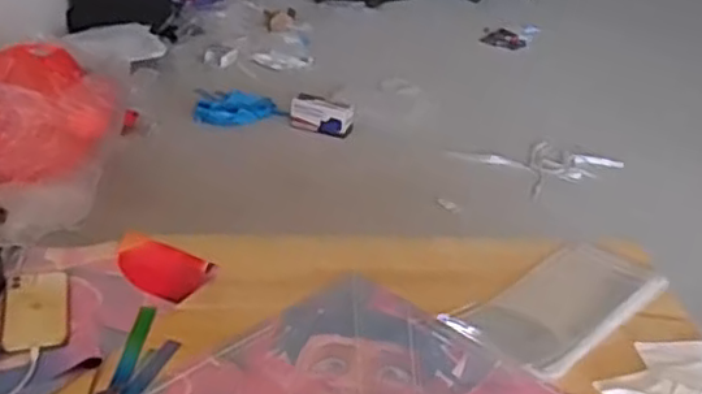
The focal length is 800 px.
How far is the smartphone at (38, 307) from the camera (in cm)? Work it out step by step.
Edge pixels: (34, 272), (34, 349)
Physical span across the view: about 9.9 cm
Span in the image = 349 - 272 = 77 px
Distance from the camera = focal length * physical span / span in the image = 800 * 9.9 / 77 = 102.9 cm
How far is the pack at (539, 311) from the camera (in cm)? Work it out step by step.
Edge pixels: (438, 317), (667, 281)
Physical span across the view: about 33.4 cm
Span in the image = sqrt((667 - 438)^2 + (317 - 281)^2) = 232 px
Distance from the camera = focal length * physical span / span in the image = 800 * 33.4 / 232 = 115.2 cm
